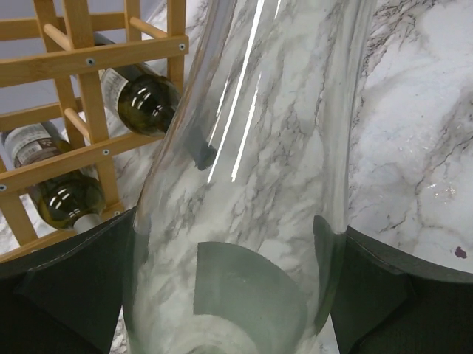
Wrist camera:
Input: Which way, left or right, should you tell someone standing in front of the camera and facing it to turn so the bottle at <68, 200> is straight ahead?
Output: right
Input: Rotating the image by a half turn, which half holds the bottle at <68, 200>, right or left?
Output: right
